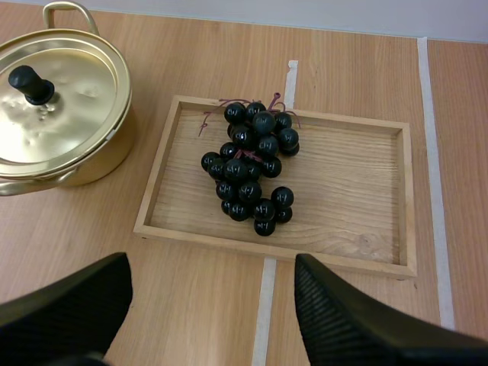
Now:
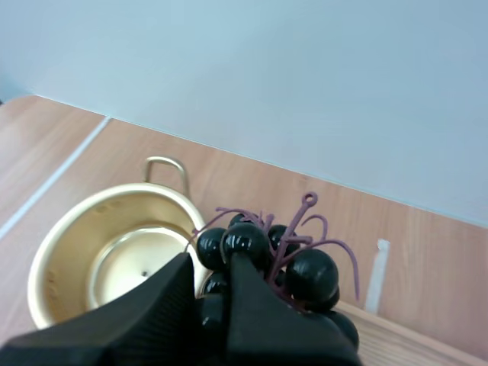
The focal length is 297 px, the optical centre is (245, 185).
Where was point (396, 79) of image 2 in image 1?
out of view
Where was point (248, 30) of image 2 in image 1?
out of view
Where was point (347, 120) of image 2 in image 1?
out of view
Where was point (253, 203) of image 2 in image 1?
[171, 54]
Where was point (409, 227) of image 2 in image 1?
[313, 46]
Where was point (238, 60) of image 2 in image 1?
out of view
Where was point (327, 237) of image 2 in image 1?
[244, 68]
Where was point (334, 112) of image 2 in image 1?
out of view
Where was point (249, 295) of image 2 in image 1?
on the gripper
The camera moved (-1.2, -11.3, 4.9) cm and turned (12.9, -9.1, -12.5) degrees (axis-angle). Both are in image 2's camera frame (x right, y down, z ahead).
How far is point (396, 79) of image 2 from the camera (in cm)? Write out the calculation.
Match in image 1: out of view, so can't triangulate
Estimated depth ≈ 24.0 cm
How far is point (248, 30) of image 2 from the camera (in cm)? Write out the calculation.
Match in image 1: out of view, so can't triangulate
Estimated depth ≈ 26.0 cm
